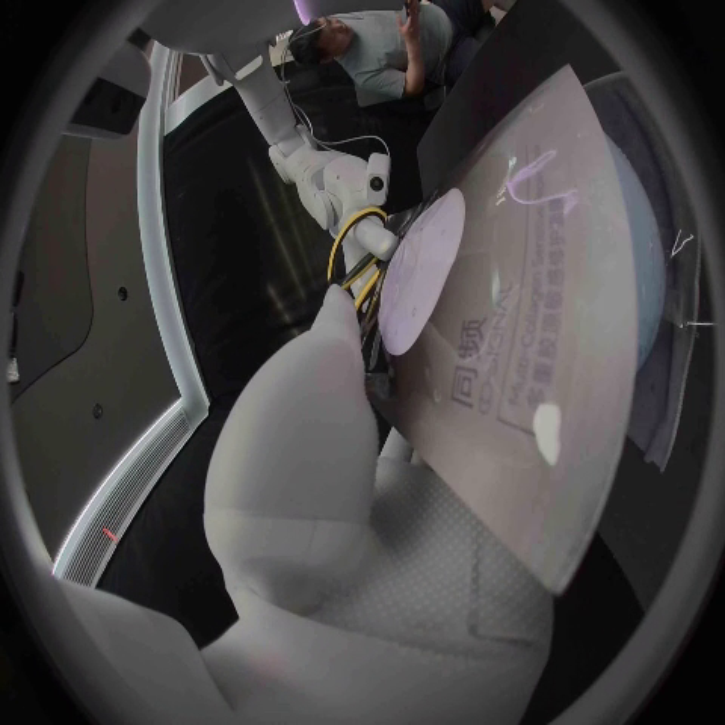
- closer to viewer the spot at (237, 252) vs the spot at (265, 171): The spot at (265, 171)
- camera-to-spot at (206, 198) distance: 909 millimeters
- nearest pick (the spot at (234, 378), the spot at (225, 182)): The spot at (225, 182)
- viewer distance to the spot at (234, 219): 988 millimeters
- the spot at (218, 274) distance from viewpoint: 1073 millimeters
